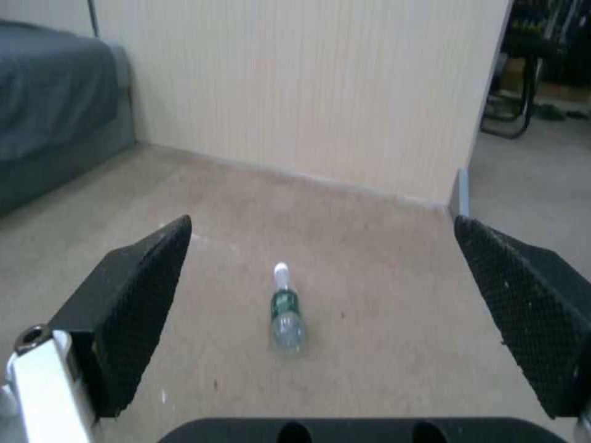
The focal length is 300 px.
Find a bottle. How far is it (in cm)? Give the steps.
Position in the image: (285, 317)
Edges: (286, 264), (288, 350)
Span in the image = sqrt((288 - 286)^2 + (350 - 264)^2) = 86 px
Real span ≈ 16.0 cm
Distance from the camera = focal length * real span / span in the image = 300 * 16.0 / 86 = 55.8 cm
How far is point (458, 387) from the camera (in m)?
0.521
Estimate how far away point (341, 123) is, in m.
1.054
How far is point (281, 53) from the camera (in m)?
1.011
